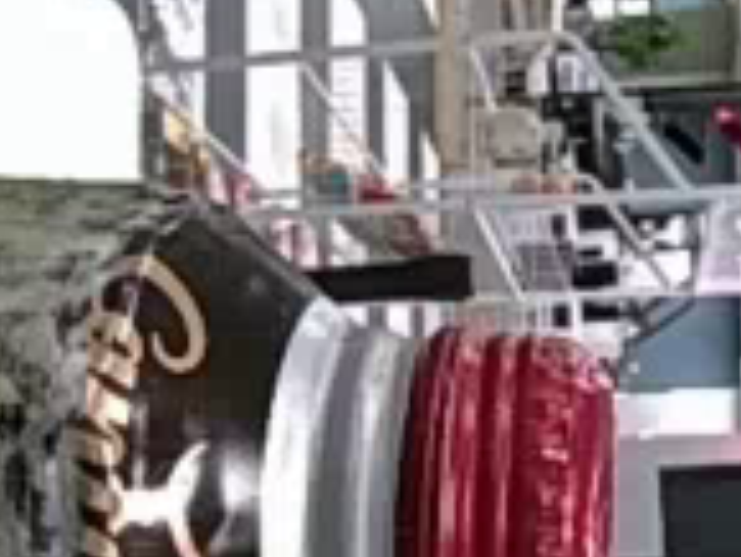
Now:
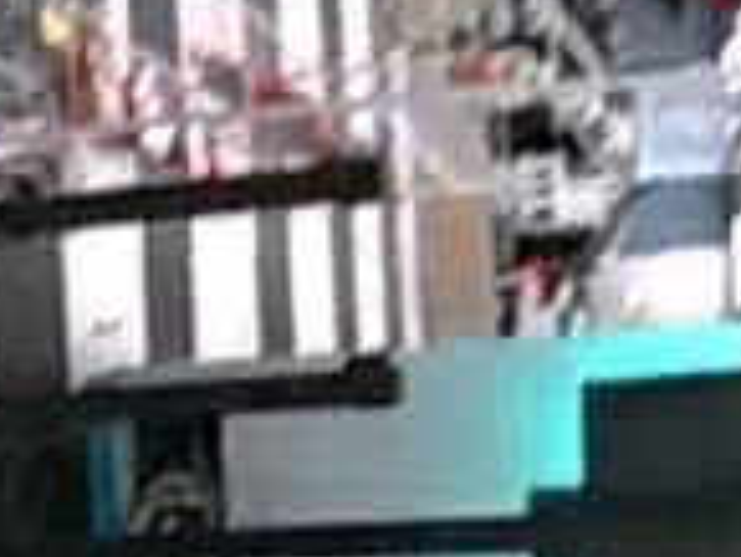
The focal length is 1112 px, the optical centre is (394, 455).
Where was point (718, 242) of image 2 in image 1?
[725, 383]
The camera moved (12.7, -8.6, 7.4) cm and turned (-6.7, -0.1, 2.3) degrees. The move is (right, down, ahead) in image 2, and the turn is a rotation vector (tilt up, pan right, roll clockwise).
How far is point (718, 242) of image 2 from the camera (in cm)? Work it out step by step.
In image 1: (725, 383)
Lens distortion: small
Corrected for the turn = (725, 383) rotated by (6.7, 0.1, -2.3) degrees = (726, 237)
Disparity in x = 726 − 718 = 8 px, too small to triangulate
Depth ≈ 922.7 cm
